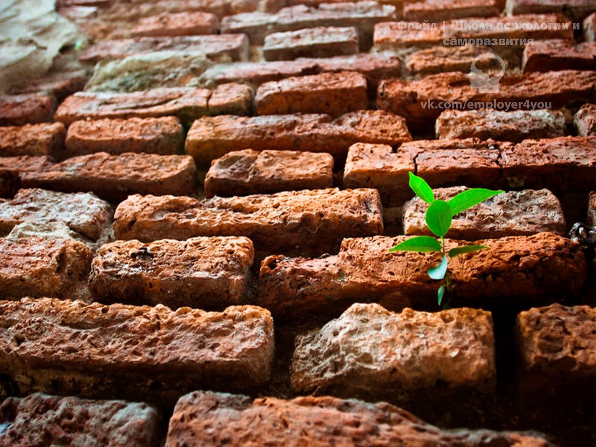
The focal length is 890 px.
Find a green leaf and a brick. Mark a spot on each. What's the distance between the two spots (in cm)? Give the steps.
Green leaf: pixel (470, 198), depth: about 60.7 cm
Brick: pixel (411, 280), depth: about 63.0 cm
Difference in the image plane: about 6.8 cm
Depth difference = 63.0 - 60.7 = 2.3 cm
Straight-line distance = sqrt(difference in the image plane^2 + depth difference^2) = sqrt(6.8^2 + 2.3^2) = 7.2 cm
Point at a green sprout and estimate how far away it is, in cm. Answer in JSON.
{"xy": [440, 229], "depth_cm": 60.4}
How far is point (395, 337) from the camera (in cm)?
59.1
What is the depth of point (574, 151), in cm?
70.4
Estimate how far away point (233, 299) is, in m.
0.648
